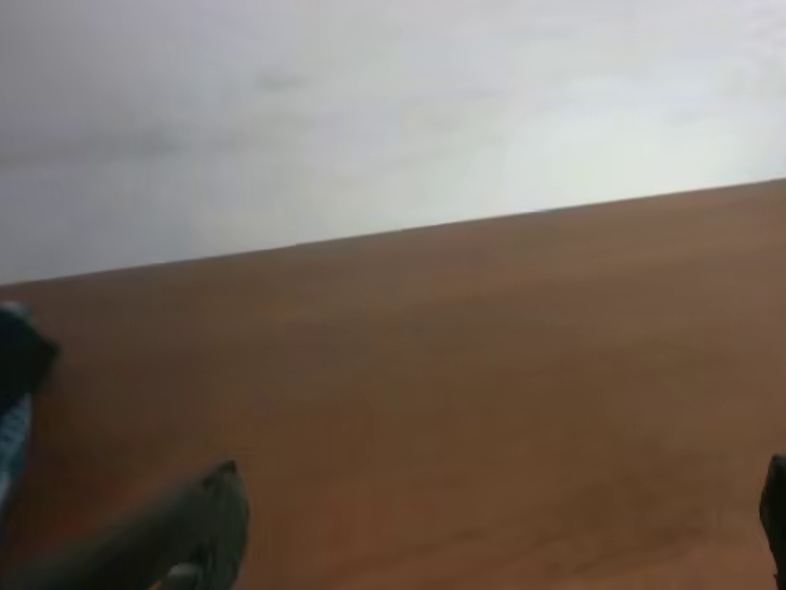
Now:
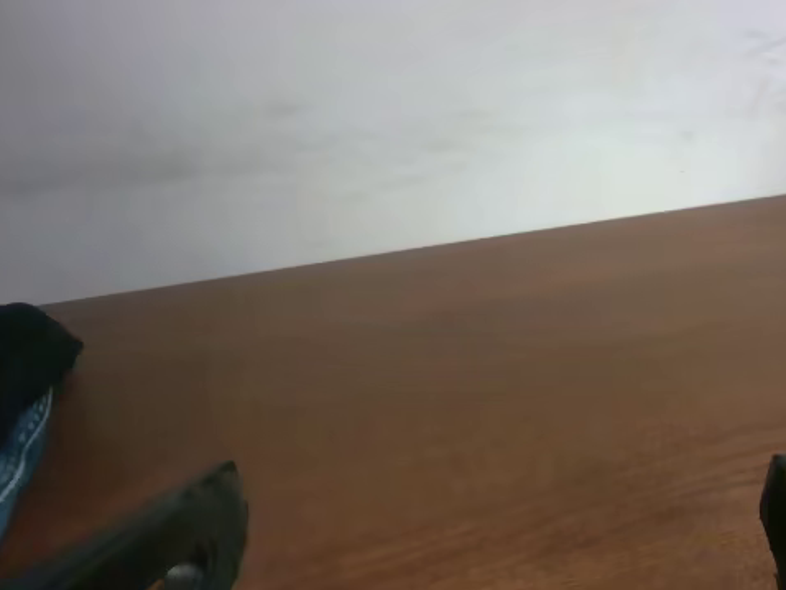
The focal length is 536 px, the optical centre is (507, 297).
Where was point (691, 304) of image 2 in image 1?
[687, 305]
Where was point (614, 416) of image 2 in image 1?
[610, 430]
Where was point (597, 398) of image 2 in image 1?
[593, 409]
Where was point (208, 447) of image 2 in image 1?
[199, 456]
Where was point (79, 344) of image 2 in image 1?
[55, 349]
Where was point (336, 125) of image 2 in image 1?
[324, 101]
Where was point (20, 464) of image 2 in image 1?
[2, 477]
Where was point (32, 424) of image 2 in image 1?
[11, 432]
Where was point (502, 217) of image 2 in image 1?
[496, 199]
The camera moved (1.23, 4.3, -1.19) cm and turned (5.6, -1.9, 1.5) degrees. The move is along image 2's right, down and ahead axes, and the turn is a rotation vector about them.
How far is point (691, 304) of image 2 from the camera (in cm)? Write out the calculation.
In image 1: (687, 305)
Lens distortion: small
Without the rotation = (687, 305) rotated by (-5.6, 1.9, -1.5) degrees = (709, 353)
Disparity in y = 353 - 304 = 49 px
Pixels from centre = 353 - 297 = 56 px
Depth = (focal length · move down - pixels from centre · move ahead) / disparity = (536 · 4.3 - 56 · (-1.19)) / 49 = (2304.8 - (-66.64)) / 49 = 2371.44 / 49 = 48.4 cm
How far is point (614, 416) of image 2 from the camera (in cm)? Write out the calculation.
In image 1: (610, 430)
Lens distortion: small
Without the rotation = (610, 430) rotated by (-5.6, 1.9, -1.5) degrees = (636, 485)
Disparity in y = 485 - 416 = 69 px
Pixels from centre = 485 - 297 = 188 px
Depth = (focal length · move down - pixels from centre · move ahead) / disparity = (536 · 4.3 - 188 · (-1.19)) / 69 = (2304.8 - (-223.72)) / 69 = 2528.52 / 69 = 36.6 cm
